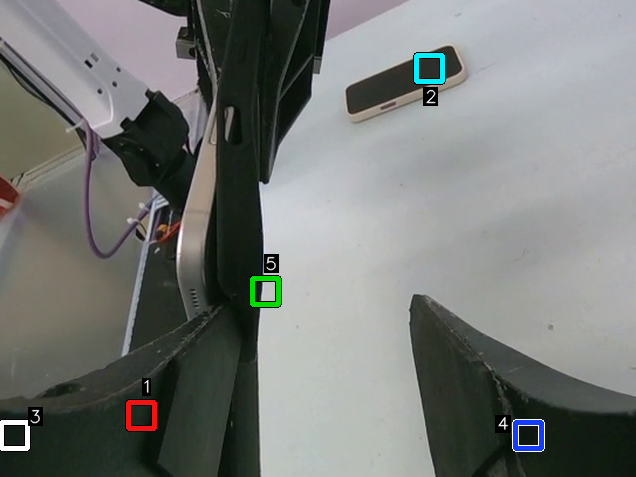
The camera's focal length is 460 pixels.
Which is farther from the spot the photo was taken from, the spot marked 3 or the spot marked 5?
the spot marked 5
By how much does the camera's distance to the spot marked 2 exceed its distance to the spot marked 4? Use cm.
~50.8 cm
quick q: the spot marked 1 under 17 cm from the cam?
yes
